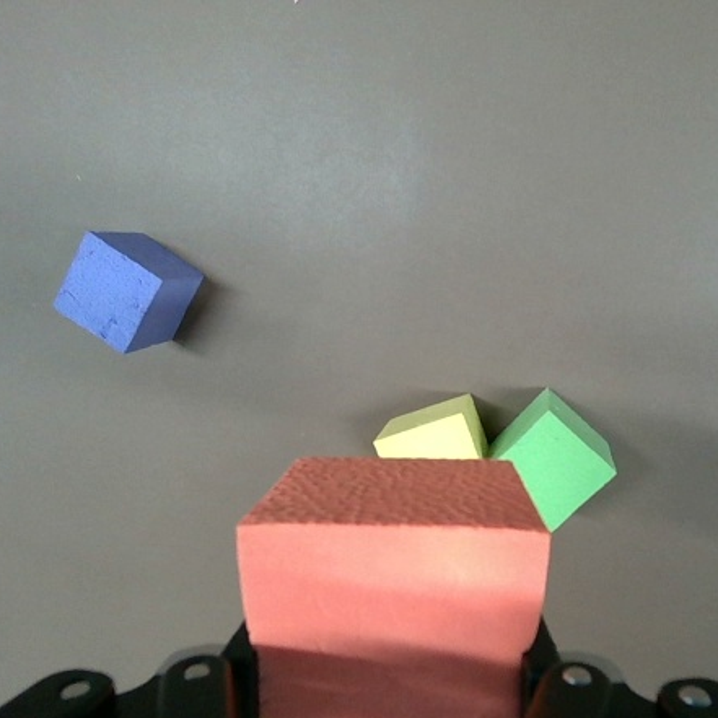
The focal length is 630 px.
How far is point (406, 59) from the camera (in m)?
0.42
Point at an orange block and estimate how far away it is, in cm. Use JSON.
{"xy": [393, 573], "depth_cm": 11.9}
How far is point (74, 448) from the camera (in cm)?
51.8
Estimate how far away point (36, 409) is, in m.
0.51
